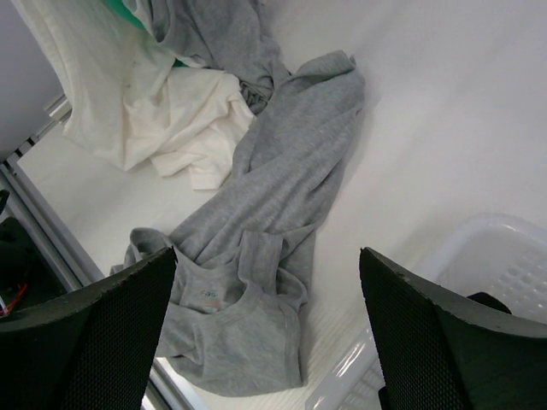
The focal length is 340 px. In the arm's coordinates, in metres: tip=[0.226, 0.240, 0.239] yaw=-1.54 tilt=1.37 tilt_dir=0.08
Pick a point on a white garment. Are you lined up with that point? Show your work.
White garment: at (141, 107)
Spot straight below the gripper: (322, 328)
Error right in the picture ≈ -0.225 m
Error up in the picture ≈ 0.292 m
Picture right, in the arm's axes = (cos(yaw), sin(yaw)) = (cos(-1.54), sin(-1.54)) = (0.031, -1.000)
Picture up, in the arm's axes = (-sin(yaw), cos(yaw)) = (1.000, 0.031)
Move = error right * picture right + error up * picture up = -0.225 * (0.031, -1.000) + 0.292 * (1.000, 0.031) = (0.285, 0.234) m
Goal = tip + move = (0.226, 0.240) + (0.285, 0.234) = (0.511, 0.474) m
Length of the move = sqrt(0.285^2 + 0.234^2) = 0.369 m
Lined up (within 0.02 m)? 0.369 >= 0.02, so no
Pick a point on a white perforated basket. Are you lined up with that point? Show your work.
White perforated basket: at (494, 254)
Spot straight below the gripper: (322, 328)
Error right in the picture ≈ 0.144 m
Error up in the picture ≈ 0.036 m
Picture right, in the arm's axes = (cos(yaw), sin(yaw)) = (cos(-1.54), sin(-1.54)) = (0.031, -1.000)
Picture up, in the arm's axes = (-sin(yaw), cos(yaw)) = (1.000, 0.031)
Move = error right * picture right + error up * picture up = 0.144 * (0.031, -1.000) + 0.036 * (1.000, 0.031) = (0.040, -0.143) m
Goal = tip + move = (0.226, 0.240) + (0.040, -0.143) = (0.266, 0.097) m
Length of the move = sqrt(0.040^2 + (-0.143)^2) = 0.148 m
Lined up (within 0.02 m)? 0.148 >= 0.02, so no
